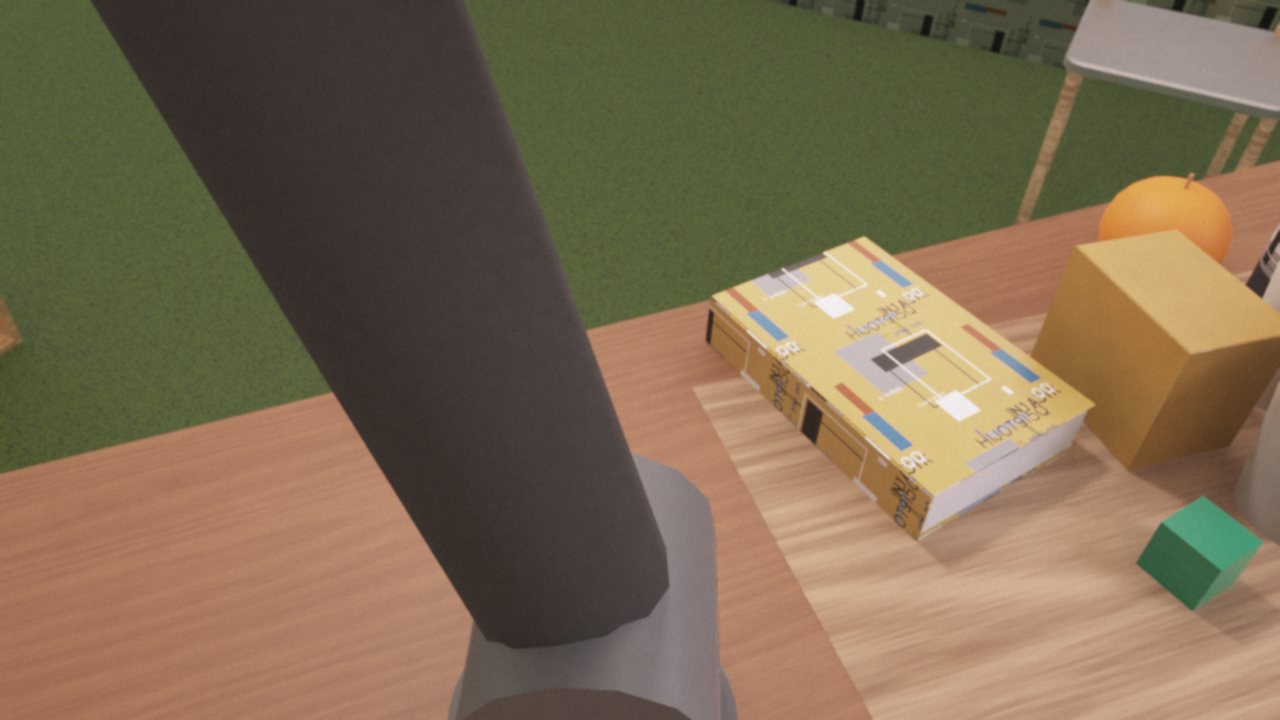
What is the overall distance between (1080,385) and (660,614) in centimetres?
36.2

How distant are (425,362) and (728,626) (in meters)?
0.281

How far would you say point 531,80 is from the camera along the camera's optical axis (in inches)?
114.61

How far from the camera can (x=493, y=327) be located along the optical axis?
8.99 inches

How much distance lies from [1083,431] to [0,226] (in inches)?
95.80

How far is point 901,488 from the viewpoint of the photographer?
49.8 centimetres

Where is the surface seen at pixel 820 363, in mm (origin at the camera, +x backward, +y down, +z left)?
(-550, 2, -100)

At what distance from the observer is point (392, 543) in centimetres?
48.9

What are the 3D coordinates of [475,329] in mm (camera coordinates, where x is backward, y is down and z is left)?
(-225, -7, 37)

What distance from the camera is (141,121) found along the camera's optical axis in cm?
264.1

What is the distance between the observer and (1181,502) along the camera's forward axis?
530 millimetres

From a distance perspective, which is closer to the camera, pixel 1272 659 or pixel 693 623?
pixel 693 623

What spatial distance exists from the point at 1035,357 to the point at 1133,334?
0.085 m

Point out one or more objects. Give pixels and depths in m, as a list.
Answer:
- book (895, 382): 0.541 m
- cube (1198, 552): 0.464 m

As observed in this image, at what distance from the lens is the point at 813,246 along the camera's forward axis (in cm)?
233.6

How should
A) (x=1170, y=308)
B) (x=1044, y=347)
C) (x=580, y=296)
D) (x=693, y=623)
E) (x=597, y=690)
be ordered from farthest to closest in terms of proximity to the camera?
1. (x=580, y=296)
2. (x=1044, y=347)
3. (x=1170, y=308)
4. (x=693, y=623)
5. (x=597, y=690)

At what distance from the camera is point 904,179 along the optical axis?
2.580m

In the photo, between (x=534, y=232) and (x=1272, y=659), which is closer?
(x=534, y=232)
